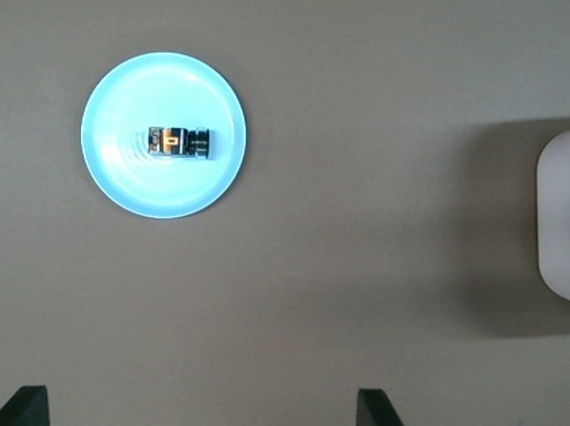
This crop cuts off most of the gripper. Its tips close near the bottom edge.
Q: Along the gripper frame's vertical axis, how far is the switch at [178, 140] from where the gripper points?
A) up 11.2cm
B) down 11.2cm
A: A) up 11.2cm
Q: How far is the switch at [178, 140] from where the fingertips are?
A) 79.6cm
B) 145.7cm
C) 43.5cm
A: C) 43.5cm
